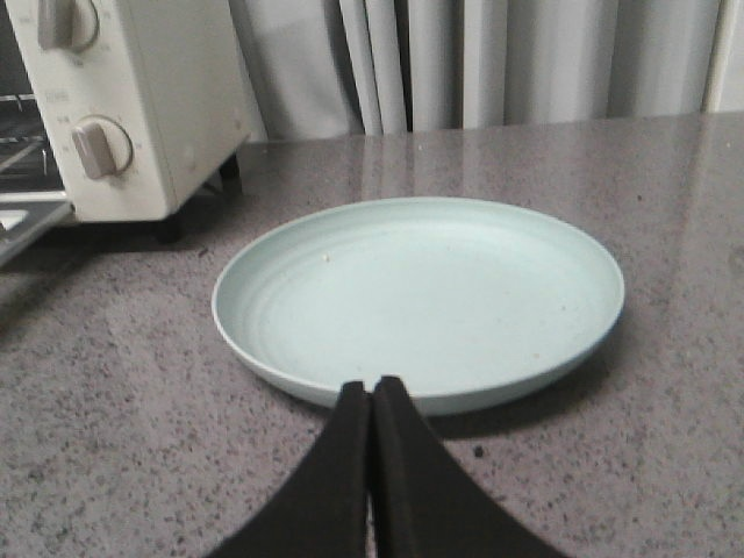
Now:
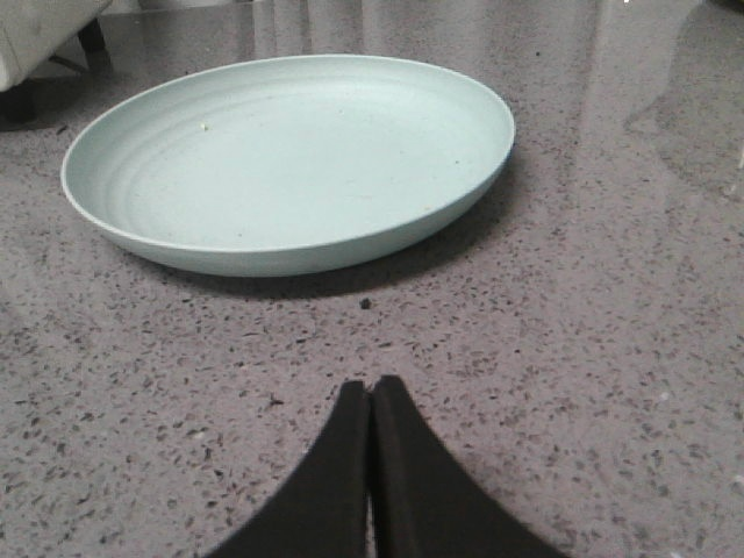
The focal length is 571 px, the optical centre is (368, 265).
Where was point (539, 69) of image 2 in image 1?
[642, 213]
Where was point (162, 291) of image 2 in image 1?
[289, 419]
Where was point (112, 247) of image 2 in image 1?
[246, 370]
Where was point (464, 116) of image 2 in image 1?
[570, 264]
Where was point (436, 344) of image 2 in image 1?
[551, 503]
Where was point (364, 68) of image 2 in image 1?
[472, 210]
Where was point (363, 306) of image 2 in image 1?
[476, 454]
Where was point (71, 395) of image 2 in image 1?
[211, 517]
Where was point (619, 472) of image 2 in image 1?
out of view
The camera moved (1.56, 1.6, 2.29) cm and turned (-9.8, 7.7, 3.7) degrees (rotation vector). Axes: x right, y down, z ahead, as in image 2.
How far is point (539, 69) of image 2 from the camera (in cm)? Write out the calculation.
In image 1: (642, 213)
Lens distortion: small
Corrected for the turn = (642, 213) rotated by (9.8, -7.7, -3.7) degrees = (553, 102)
Parallax in y = 102 - 69 = 33 px
Pixels from centre = 102 - 265 = -163 px
Depth = (focal length × move down - pixels from centre × move ahead) / parallax = (571 × 1.6 - (-163) × 2.29) / 33 = (913.6 - (-373.27)) / 33 = 1286.87 / 33 = 39.0 cm
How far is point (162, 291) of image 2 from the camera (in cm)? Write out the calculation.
In image 1: (289, 419)
Lens distortion: small
Corrected for the turn = (289, 419) rotated by (9.8, -7.7, -3.7) degrees = (220, 328)
Parallax in x = 220 - 162 = 58 px
Pixels from centre = 220 - 368 = -148 px
Depth = (focal length × move right - pixels from centre × move ahead) / parallax = (571 × 1.56 - (-148) × 2.29) / 58 = (890.76 - (-338.92)) / 58 = 1229.68 / 58 = 21.2 cm
